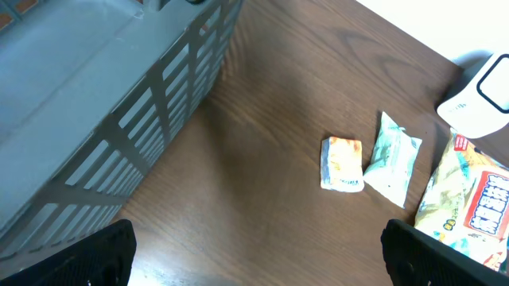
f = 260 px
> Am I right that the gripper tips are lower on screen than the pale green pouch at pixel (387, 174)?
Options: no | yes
yes
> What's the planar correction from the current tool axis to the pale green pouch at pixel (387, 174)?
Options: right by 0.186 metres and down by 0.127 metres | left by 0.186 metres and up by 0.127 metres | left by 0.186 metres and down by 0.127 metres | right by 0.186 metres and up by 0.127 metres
right by 0.186 metres and down by 0.127 metres
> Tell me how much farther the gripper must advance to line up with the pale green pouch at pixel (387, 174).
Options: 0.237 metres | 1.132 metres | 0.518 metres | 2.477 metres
0.237 metres
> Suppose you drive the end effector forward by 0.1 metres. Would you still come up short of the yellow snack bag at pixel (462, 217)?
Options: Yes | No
Yes
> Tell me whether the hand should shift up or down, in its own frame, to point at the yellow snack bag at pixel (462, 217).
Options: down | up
down
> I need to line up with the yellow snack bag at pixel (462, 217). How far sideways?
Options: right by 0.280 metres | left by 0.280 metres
right by 0.280 metres
